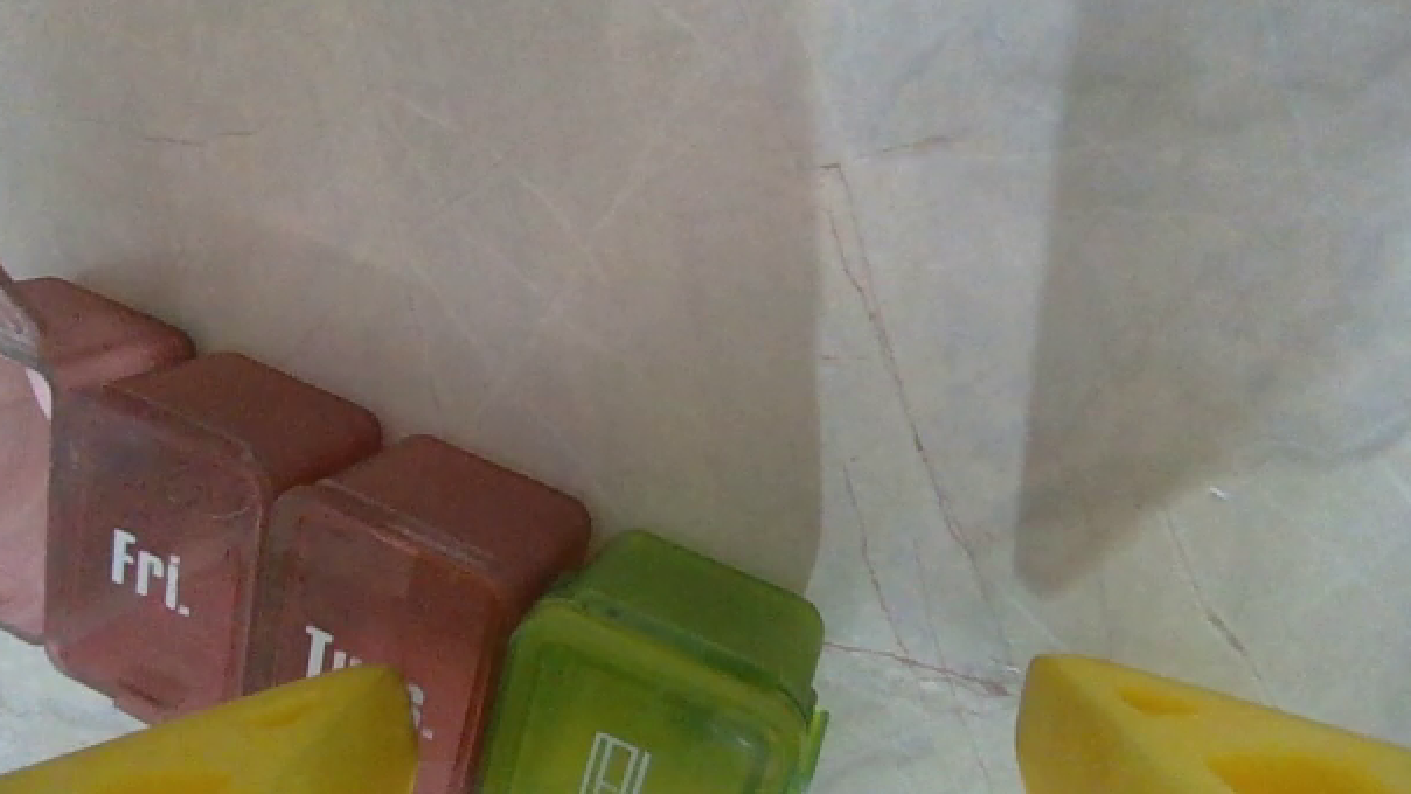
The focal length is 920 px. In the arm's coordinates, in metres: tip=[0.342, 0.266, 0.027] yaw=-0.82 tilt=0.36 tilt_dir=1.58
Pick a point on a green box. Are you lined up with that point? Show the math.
Green box: at (657, 722)
Spot straight below the gripper: (711, 709)
Error right in the image ≈ -0.002 m
Error up in the image ≈ 0.005 m
Image right, in the arm's axes = (cos(yaw), sin(yaw)) = (cos(-0.82), sin(-0.82)) = (0.682, -0.731)
Image up, in the arm's axes = (-sin(yaw), cos(yaw)) = (0.731, 0.682)
Move = error right · image right + error up · image up = -0.002 · (0.682, -0.731) + 0.005 · (0.731, 0.682) = (0.002, 0.005) m
Goal = tip + move = (0.342, 0.266) + (0.002, 0.005) = (0.344, 0.271) m
Length of the move = √(0.002² + 0.005²) = 0.005 m
Lined up (within 0.02 m)? 0.005 < 0.02, so yes
